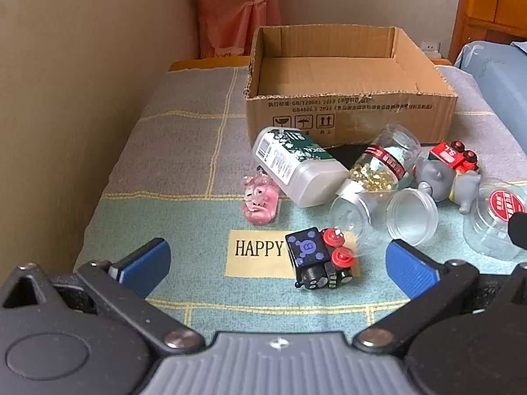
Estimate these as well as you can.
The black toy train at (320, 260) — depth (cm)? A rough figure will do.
26 cm.
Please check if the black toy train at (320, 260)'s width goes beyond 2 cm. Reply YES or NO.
YES.
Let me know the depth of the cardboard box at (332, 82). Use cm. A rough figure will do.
49 cm.
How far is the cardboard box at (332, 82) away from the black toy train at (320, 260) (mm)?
313 mm.
